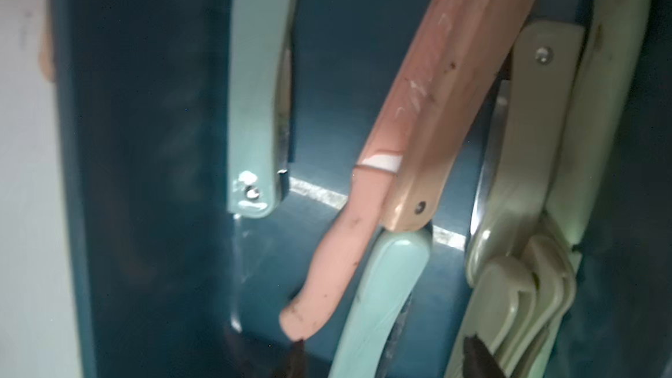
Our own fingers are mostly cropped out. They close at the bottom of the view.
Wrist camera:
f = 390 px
how far do the fingers have to go forward to get to the storage box at [122, 94]
=> approximately 2.2 inches
how about the storage box at [122, 94], up or down from the gripper's centerline in the gripper cam?
=> up
How far do I need to slide sideways to line up with the storage box at [122, 94]?
=> left 3.5 inches
